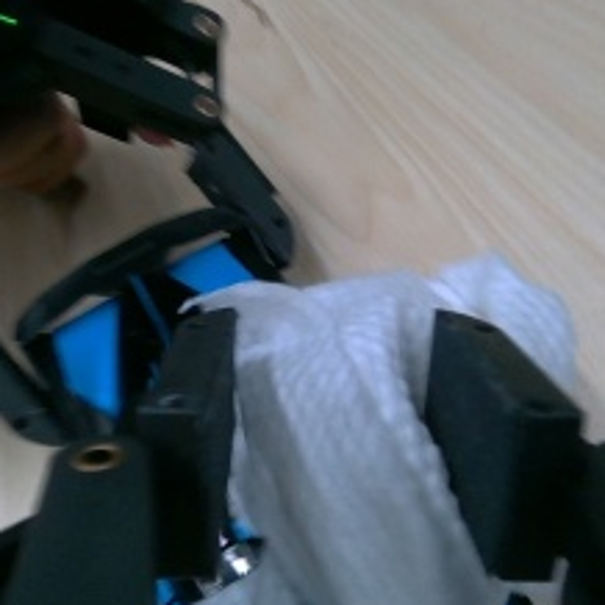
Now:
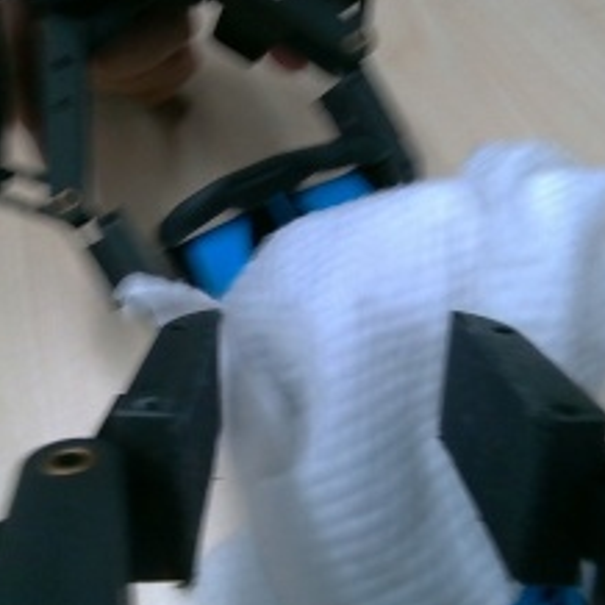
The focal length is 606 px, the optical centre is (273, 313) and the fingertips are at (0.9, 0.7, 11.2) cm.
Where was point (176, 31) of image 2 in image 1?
[42, 121]
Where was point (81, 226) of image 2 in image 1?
out of view
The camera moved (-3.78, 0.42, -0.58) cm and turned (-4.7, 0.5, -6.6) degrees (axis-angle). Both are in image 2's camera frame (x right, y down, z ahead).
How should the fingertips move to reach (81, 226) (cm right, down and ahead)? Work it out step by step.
In image 1: out of view, so can't triangulate
Estimated depth: about 15.2 cm
Right of the camera = (x - centre x) * depth / focal length = (81 - 273) * 15.2 / 606 = -4.8 cm
Down from the camera = (y - centre y) * depth / focal length = (226 - 313) * 15.2 / 606 = -2.2 cm
Offset = (right, down, depth) - fingertips = (-4.8, -2.2, 15.2) - (0.9, 0.7, 11.2) = (-5.7, -2.9, 4.0) cm
Between the fingers? no
